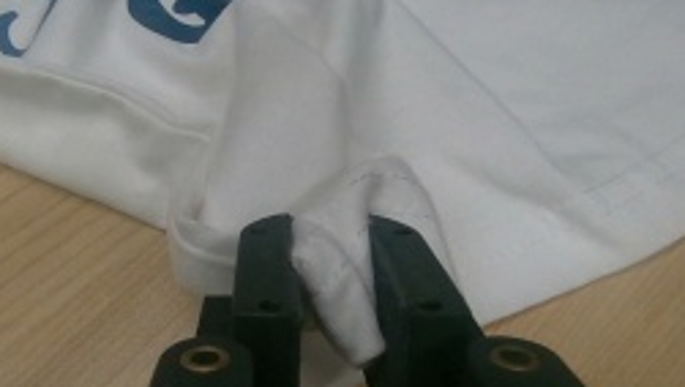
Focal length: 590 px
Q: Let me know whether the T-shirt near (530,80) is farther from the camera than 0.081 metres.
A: Yes.
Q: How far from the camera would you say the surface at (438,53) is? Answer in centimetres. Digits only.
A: 17.6
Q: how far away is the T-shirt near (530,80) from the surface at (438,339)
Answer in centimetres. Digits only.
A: 11.7
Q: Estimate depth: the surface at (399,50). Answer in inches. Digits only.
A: 6.9
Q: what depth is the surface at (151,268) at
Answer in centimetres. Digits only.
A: 13.6
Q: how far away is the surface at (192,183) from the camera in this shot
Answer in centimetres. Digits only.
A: 14.3
